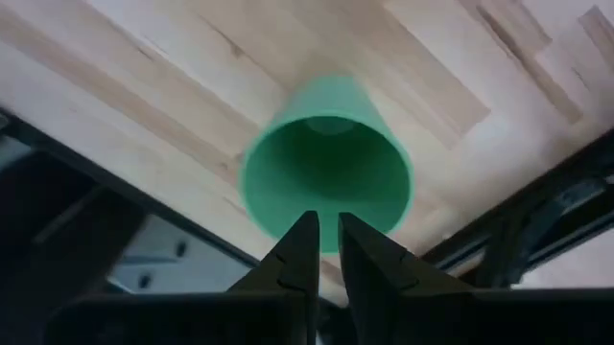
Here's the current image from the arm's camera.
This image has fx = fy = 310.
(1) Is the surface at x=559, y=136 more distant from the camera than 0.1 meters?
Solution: yes
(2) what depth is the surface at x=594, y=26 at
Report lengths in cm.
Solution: Its depth is about 20.7 centimeters.
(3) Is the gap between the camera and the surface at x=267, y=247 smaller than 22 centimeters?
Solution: no
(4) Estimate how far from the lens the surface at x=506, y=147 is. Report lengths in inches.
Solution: Roughly 10.0 inches from the viewpoint.
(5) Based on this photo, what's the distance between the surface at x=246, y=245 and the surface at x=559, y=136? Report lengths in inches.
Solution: The distance is about 12.0 inches.
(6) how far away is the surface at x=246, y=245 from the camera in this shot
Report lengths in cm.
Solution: About 34.1 centimeters from the camera.
